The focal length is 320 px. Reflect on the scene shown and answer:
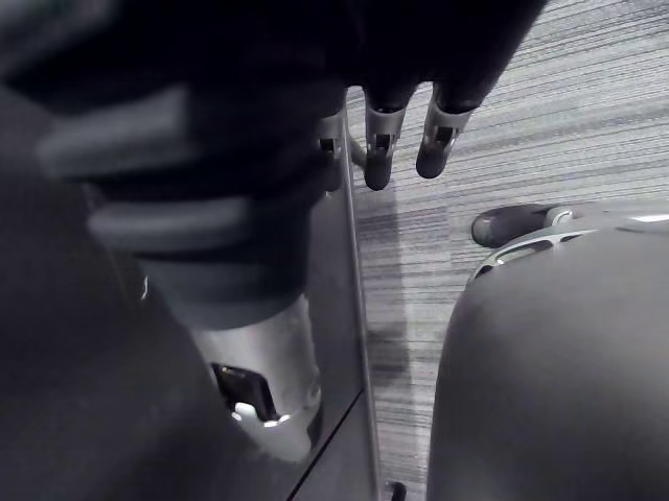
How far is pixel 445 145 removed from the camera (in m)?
0.157

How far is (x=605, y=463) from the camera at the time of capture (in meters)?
0.067

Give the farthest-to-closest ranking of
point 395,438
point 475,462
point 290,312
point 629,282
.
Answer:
point 395,438
point 629,282
point 475,462
point 290,312

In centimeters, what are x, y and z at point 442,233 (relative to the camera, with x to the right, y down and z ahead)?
(20.9, -5.1, 57.0)

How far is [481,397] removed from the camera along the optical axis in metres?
0.099

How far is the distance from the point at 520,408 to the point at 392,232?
53.3cm

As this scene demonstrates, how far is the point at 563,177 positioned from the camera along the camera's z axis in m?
0.493

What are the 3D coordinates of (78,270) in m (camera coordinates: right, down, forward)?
(-0.080, 0.003, 0.101)

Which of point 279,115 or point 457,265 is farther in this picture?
point 457,265

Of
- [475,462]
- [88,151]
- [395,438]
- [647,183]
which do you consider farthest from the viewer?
[395,438]

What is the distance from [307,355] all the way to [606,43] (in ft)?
2.198

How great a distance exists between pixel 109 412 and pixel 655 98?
70.4 cm

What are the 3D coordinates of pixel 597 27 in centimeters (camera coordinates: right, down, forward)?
(40.8, -35.3, 46.3)

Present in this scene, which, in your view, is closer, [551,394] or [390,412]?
[551,394]

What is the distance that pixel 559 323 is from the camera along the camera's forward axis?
104mm

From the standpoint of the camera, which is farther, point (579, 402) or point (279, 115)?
point (579, 402)

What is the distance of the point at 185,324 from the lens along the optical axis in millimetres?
63

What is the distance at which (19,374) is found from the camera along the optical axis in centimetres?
8.4

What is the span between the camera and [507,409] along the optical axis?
90mm

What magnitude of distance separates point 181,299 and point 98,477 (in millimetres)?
90

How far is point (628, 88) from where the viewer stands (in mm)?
453

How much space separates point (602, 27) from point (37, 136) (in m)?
0.696
